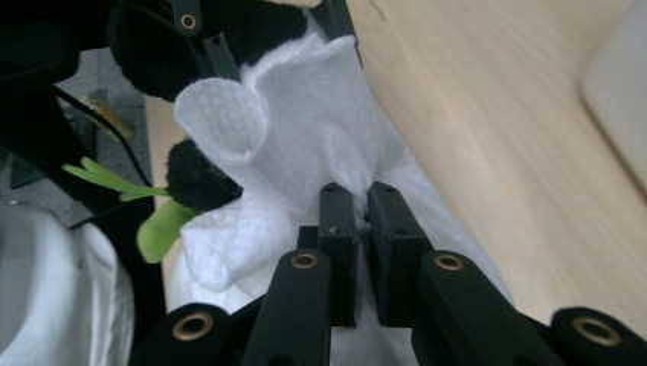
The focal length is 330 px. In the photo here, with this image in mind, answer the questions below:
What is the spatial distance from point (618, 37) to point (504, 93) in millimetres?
78

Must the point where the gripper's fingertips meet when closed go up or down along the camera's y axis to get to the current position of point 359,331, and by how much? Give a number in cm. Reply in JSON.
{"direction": "down", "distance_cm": 3.1}

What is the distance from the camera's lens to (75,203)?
110.4 cm

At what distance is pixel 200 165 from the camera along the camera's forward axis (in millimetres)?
119

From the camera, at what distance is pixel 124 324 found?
0.996ft

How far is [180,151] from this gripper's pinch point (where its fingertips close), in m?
0.067

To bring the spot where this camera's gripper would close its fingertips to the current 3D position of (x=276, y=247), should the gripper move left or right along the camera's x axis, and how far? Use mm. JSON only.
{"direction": "left", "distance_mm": 23}

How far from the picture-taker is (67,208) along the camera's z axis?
1099 mm

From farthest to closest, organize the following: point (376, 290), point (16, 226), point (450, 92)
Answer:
point (16, 226)
point (450, 92)
point (376, 290)

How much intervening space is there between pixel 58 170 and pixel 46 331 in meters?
0.275

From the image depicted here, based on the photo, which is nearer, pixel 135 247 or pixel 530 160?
pixel 530 160

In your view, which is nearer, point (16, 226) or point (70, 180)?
point (16, 226)

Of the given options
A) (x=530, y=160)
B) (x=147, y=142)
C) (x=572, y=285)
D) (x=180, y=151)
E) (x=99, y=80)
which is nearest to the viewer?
(x=180, y=151)

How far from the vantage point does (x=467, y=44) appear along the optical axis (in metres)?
0.315

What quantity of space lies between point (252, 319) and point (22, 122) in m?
0.464

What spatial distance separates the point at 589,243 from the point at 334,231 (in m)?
0.225

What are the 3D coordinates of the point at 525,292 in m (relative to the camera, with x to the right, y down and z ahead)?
(0.129, 0.070, 0.211)

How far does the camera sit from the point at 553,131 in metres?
0.260

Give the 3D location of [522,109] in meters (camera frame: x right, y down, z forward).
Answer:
(0.166, -0.062, 0.274)

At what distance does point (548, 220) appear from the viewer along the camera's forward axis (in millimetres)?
229

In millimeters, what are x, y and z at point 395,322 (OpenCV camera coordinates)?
(17, 33, 77)

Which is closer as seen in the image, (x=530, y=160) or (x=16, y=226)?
(x=530, y=160)

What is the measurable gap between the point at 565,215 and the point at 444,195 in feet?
0.266

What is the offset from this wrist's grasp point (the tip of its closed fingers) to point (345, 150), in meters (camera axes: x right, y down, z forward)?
(-0.001, -0.018, 0.001)

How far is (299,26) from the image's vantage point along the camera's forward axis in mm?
158

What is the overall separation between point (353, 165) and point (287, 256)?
5.1 centimetres

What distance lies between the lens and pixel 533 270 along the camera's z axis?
0.216 meters
